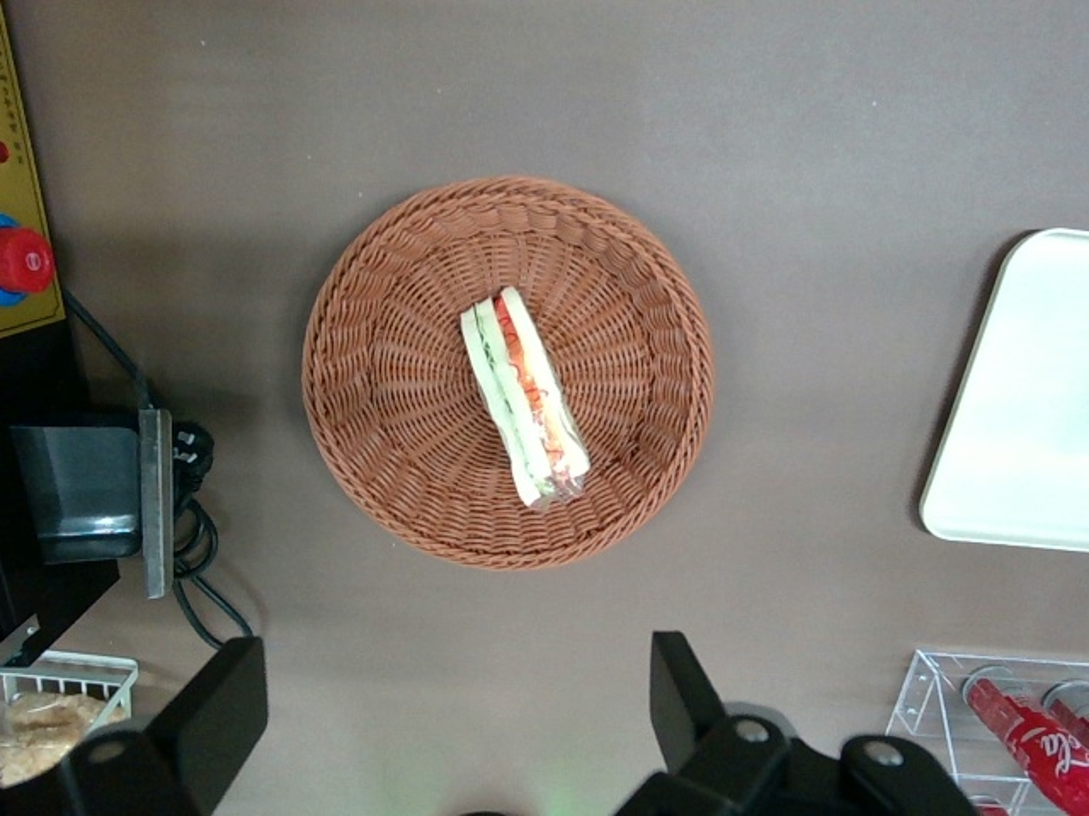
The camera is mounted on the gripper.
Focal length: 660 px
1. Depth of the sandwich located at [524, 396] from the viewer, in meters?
0.435 m
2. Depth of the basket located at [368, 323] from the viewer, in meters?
0.494 m
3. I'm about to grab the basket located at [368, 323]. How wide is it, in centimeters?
29.1 cm
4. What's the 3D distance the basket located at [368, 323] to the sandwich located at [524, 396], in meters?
0.145 m
